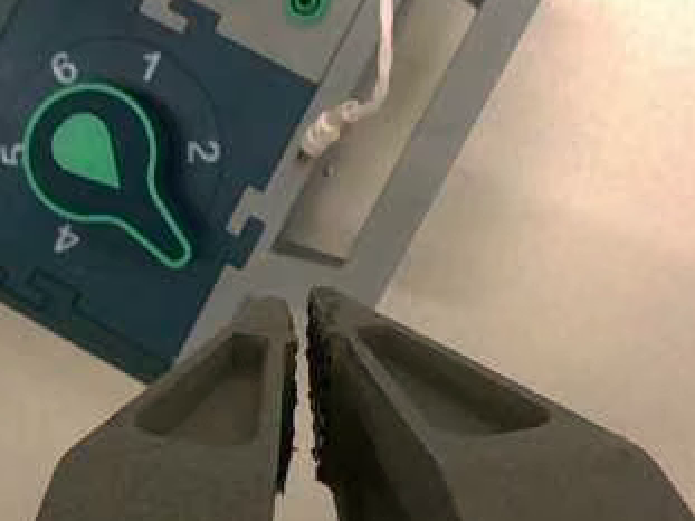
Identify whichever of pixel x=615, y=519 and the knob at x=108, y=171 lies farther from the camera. The knob at x=108, y=171
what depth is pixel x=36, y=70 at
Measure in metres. 0.296 metres
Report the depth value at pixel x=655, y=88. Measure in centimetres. 35.9 centimetres
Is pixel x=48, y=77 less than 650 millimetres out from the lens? Yes
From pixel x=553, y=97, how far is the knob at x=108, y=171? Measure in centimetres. 17.2 centimetres
